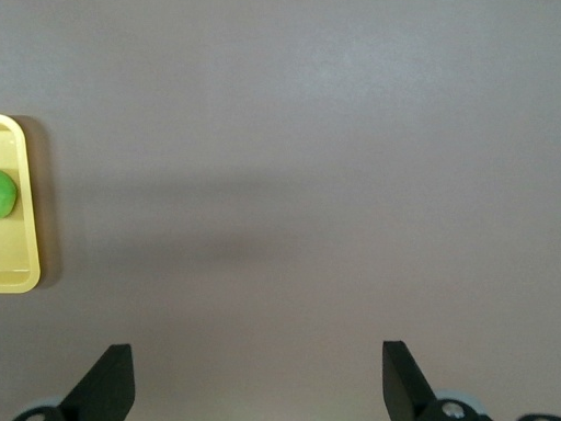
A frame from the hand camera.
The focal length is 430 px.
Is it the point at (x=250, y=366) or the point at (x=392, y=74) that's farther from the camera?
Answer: the point at (x=250, y=366)
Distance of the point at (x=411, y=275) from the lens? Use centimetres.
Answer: 64.2 cm
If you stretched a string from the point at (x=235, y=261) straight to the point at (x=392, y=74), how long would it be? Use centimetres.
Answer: 35.5 cm
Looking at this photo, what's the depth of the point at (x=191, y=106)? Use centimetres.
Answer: 59.9 cm
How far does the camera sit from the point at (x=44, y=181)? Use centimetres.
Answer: 63.1 cm
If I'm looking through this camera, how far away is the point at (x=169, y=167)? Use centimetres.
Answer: 61.9 cm
